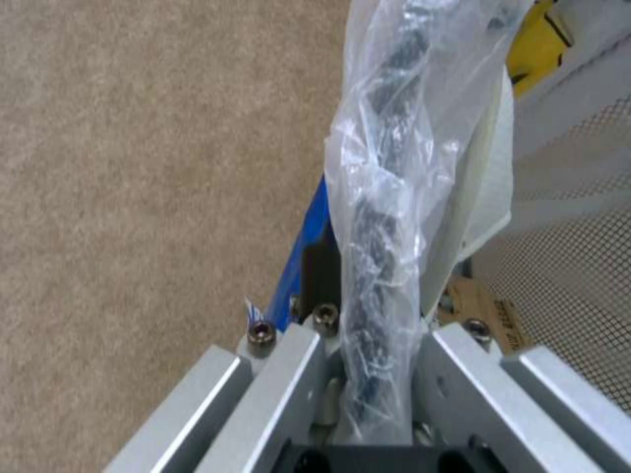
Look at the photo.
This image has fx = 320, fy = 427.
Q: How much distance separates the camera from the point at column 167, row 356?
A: 35.8 centimetres
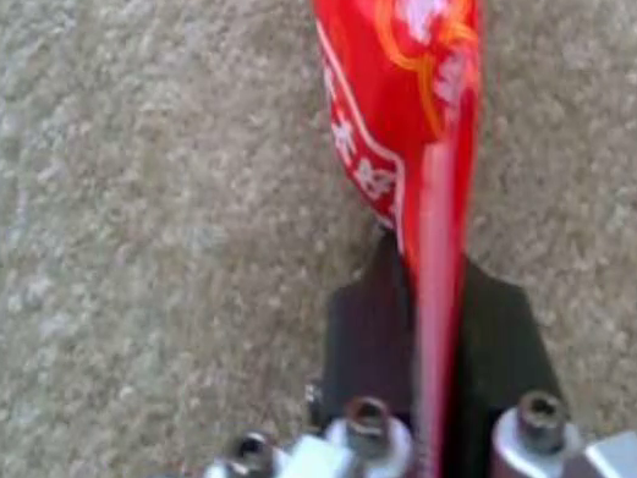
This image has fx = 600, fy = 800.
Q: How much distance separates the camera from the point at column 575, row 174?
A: 13.4 centimetres
